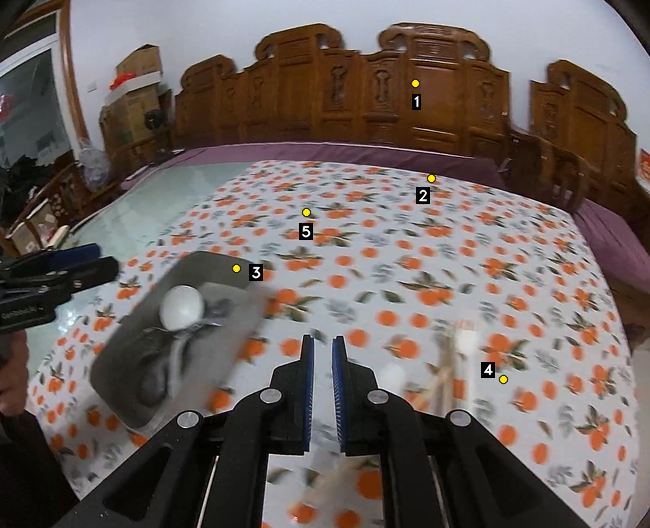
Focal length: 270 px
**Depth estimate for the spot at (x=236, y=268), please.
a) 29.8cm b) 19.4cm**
a

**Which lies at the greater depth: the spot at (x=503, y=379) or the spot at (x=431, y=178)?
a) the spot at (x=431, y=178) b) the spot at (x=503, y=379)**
a

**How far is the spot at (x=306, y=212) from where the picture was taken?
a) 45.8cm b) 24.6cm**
a

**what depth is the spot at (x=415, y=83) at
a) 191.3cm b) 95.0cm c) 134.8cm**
b

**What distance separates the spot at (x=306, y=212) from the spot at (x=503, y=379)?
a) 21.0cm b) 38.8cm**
b

